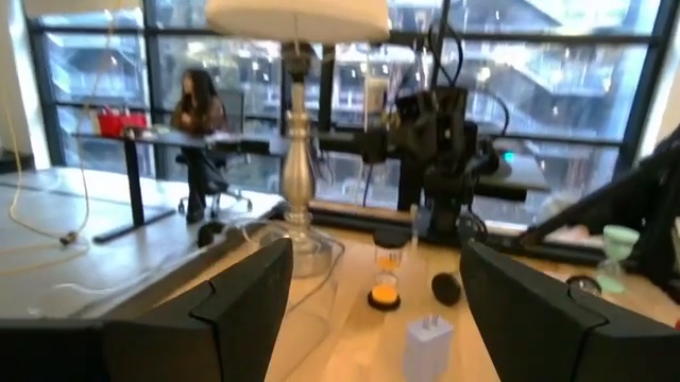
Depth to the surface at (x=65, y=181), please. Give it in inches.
150.7 inches.
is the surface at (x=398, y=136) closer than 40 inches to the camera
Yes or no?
Yes.
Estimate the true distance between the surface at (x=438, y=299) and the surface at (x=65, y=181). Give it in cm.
467.7 centimetres.
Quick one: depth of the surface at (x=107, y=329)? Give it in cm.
3.5 centimetres.
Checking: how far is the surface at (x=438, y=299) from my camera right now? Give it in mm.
492 millimetres.
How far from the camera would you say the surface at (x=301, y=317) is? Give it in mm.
438 millimetres.
